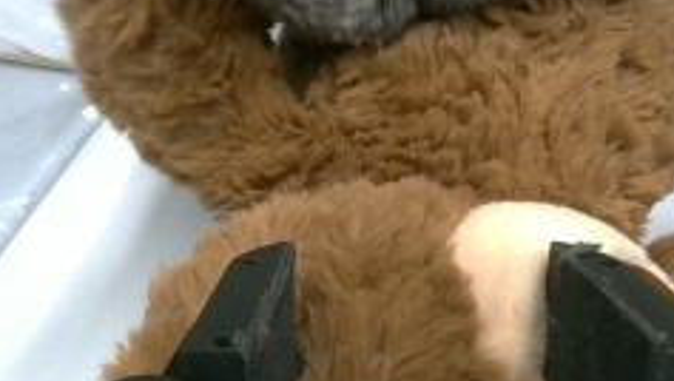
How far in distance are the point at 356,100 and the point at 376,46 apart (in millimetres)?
15

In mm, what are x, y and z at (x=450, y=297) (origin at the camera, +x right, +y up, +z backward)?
(20, -19, -107)

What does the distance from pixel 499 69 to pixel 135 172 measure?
0.588 ft

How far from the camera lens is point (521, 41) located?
167mm

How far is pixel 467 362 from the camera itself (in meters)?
0.099

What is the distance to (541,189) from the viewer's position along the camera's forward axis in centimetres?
15.6

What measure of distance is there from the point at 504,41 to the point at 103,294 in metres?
0.174

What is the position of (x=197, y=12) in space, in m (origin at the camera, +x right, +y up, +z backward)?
(-0.036, 0.046, -0.168)

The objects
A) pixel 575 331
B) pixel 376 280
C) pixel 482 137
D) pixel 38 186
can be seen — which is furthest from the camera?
pixel 38 186

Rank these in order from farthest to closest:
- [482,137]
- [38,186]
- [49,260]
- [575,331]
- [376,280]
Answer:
[38,186]
[49,260]
[482,137]
[376,280]
[575,331]

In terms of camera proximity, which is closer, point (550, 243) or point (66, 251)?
point (550, 243)

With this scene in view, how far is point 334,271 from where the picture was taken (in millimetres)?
113

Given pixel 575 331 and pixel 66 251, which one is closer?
pixel 575 331

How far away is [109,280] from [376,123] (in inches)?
5.44

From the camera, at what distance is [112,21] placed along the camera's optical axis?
166mm

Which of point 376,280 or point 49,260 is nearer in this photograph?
point 376,280

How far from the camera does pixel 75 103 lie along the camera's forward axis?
31.6 centimetres

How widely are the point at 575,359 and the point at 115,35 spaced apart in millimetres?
138

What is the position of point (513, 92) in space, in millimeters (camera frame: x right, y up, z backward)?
(46, 25, -162)

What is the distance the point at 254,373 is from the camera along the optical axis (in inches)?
2.83

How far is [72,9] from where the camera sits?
0.169m

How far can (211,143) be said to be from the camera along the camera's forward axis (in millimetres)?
175
